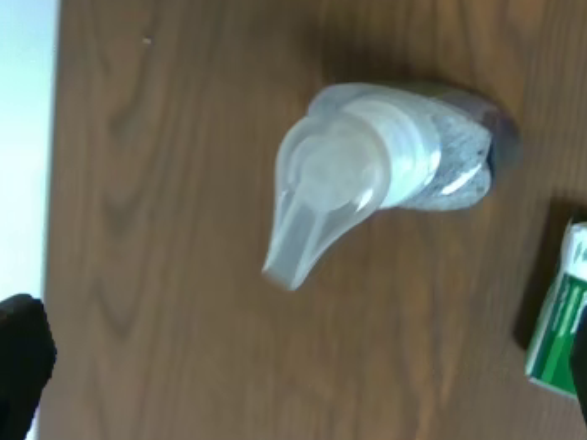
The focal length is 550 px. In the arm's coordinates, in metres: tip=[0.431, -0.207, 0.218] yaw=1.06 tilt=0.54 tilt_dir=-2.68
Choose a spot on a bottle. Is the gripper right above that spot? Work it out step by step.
Bottle: pixel (406, 146)
Going straight down, the gripper lands at: (452, 199)
Offset right in the image ≈ -0.009 m
Offset up in the image ≈ 0.024 m
Image right, in the arm's axes = (cos(yaw), sin(yaw)) = (cos(1.06), sin(1.06)) = (0.489, 0.872)
Image up, in the arm's axes = (-sin(yaw), cos(yaw)) = (-0.872, 0.489)
Move = offset right · image right + offset up · image up = -0.009 · (0.489, 0.872) + 0.024 · (-0.872, 0.489) = (-0.025, 0.004) m
Goal = tip + move = (0.431, -0.207) + (-0.025, 0.004) = (0.406, -0.203) m
Distance to move = √((-0.025)² + 0.004²) = 0.025 m
Lined up (within 0.02 m)? 0.025 ≥ 0.02, so no
